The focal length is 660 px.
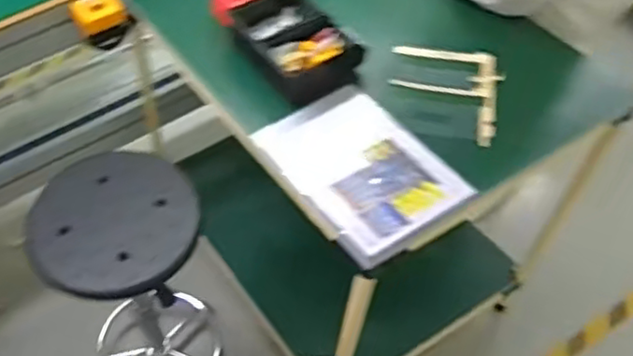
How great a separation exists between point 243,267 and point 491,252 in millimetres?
669

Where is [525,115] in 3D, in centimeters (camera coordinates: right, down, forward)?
(40.2, -12.0, 139.3)

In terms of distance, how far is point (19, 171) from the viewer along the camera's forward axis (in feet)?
5.532

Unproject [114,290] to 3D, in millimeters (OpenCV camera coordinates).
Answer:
(-359, 200, 1120)

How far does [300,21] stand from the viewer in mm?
1283

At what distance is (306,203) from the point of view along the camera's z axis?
1.090 metres

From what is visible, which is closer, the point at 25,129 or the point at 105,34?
the point at 105,34

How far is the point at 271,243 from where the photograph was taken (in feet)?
6.188

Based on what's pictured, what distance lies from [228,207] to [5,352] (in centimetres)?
75.6

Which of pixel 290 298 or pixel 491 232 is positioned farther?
pixel 491 232

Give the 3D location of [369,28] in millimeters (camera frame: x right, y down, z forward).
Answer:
(101, -304, 1399)

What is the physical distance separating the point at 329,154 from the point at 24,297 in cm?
126.2

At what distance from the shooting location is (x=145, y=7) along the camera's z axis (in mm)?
1364

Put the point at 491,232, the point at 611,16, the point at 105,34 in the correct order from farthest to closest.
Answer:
the point at 491,232
the point at 611,16
the point at 105,34

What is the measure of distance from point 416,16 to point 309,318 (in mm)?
819

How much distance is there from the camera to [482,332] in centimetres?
191.9

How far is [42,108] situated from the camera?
1922mm

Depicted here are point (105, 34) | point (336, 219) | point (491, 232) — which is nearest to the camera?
point (336, 219)

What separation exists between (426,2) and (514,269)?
30.74 inches

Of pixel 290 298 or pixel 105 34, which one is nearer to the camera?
pixel 105 34

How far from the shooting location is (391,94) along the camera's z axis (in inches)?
49.90

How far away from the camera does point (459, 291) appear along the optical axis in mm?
1798

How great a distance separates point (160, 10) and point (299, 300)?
0.866 meters
